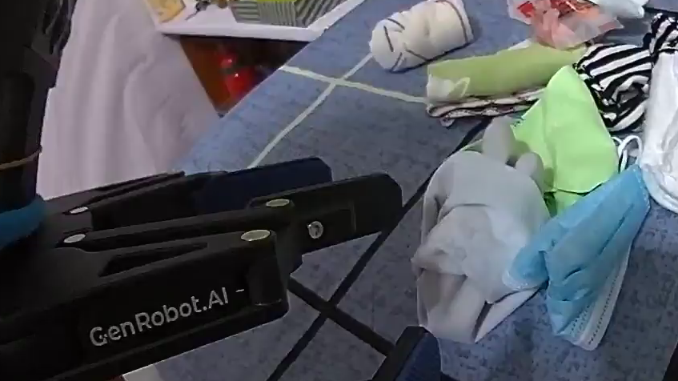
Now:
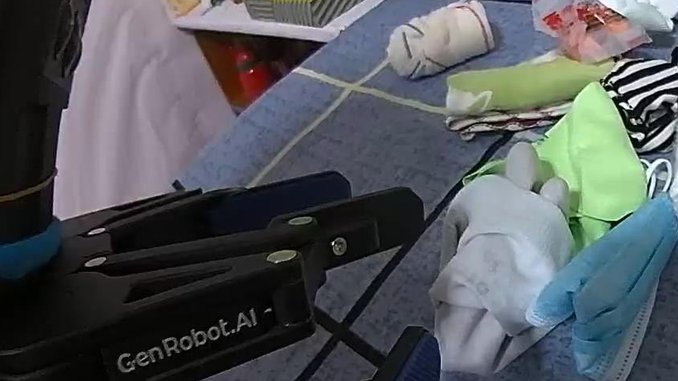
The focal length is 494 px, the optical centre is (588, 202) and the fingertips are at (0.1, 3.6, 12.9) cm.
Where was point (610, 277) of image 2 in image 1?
[580, 236]
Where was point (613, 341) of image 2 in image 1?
[586, 302]
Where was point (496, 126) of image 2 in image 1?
[475, 111]
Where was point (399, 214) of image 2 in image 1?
[377, 198]
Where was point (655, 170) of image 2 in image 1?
[626, 146]
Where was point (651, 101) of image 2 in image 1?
[622, 82]
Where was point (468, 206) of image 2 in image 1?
[447, 180]
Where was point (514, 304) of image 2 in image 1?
[491, 268]
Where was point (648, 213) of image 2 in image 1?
[618, 182]
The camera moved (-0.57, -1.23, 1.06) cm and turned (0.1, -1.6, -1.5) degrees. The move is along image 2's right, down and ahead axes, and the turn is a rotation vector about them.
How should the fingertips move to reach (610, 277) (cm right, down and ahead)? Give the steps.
Same point in image 1: (580, 236)
Lens distortion: small
Corrected for the turn = (580, 236) rotated by (-0.1, 1.6, 1.5) degrees = (593, 237)
Disparity in y = 237 - 277 = -40 px
Pixels from centre = 237 - 202 = 35 px
Depth = (focal length × move down - pixels from centre × move ahead) / disparity = (494 × (-1.23) - 35 × 1.06) / (-40) = (-607.62 - 37.1) / (-40) = -644.72 / (-40) = 16.1 cm
Right of the camera = (x - centre x) × depth / focal length = (610 - 588) × 16.1 / 494 = 0.7 cm
Down from the camera = (y - centre y) × depth / focal length = (277 - 202) × 16.1 / 494 = 2.4 cm
From the fingertips = (right, down, depth) - fingertips = (0.7, 2.4, 16.1) - (0.1, 3.6, 12.9) = (0.6, -1.2, 3.2) cm
Would closing now pinch that exact spot? no
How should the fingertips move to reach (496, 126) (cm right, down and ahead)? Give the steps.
Same point in image 1: (475, 111)
Lens distortion: too large to triangulate
Estimated depth ≈ 29.0 cm
Right of the camera ≈ -5.5 cm
Down from the camera ≈ -4.6 cm
From the fingertips = (right, down, depth) - fingertips = (-5.5, -4.6, 29.0) - (0.1, 3.6, 12.9) = (-5.6, -8.2, 16.1) cm
Would closing now pinch that exact spot? no
